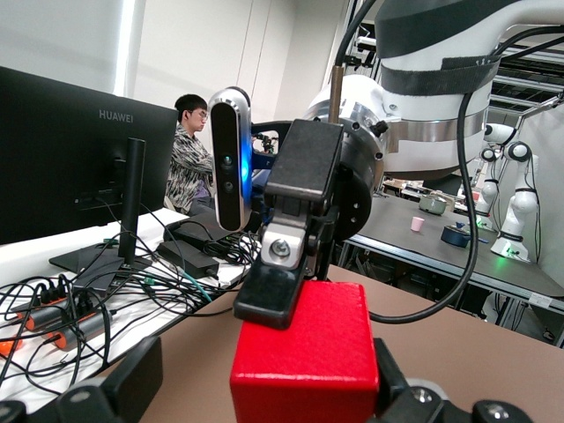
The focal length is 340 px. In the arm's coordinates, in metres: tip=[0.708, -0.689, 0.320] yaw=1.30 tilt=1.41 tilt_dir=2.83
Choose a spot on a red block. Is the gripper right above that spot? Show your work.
Red block: at (310, 372)
Where the gripper would land: (263, 344)
Error right in the picture: about 0.018 m
Error up in the picture: about -0.034 m
Picture right, in the arm's axes = (cos(yaw), sin(yaw)) = (cos(1.30), sin(1.30)) = (0.267, 0.964)
Picture up, in the arm's axes = (-sin(yaw), cos(yaw)) = (-0.964, 0.267)
Move = error right * picture right + error up * picture up = 0.018 * (0.267, 0.964) + (-0.034) * (-0.964, 0.267) = (0.038, 0.008) m
Target = tip + move = (0.708, -0.689) + (0.038, 0.008) = (0.746, -0.681) m
Length of the move = sqrt(0.038^2 + 0.008^2) = 0.039 m
Lined up (within 0.02 m)? 0.039 >= 0.02, so no
